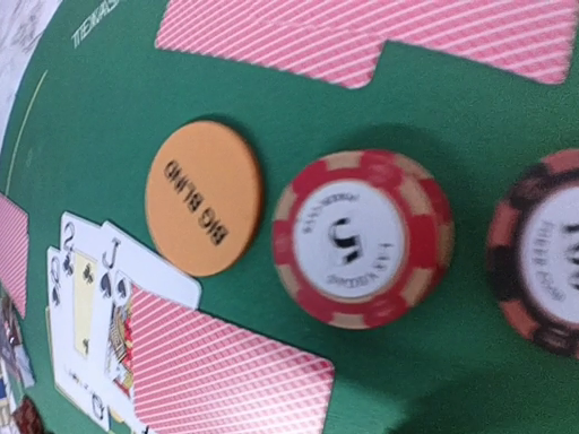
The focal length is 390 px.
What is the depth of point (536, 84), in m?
0.062
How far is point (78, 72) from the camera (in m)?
0.165
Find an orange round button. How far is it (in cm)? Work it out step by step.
Pixel: (205, 175)
Edges: (197, 276), (209, 121)
Span in the image = sqrt((209 - 197)^2 + (276 - 121)^2) = 155 px
Physical span: about 4.8 cm
Depth = focal length * physical span / span in the image = 390 * 4.8 / 155 = 12.1 cm
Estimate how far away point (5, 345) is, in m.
0.258
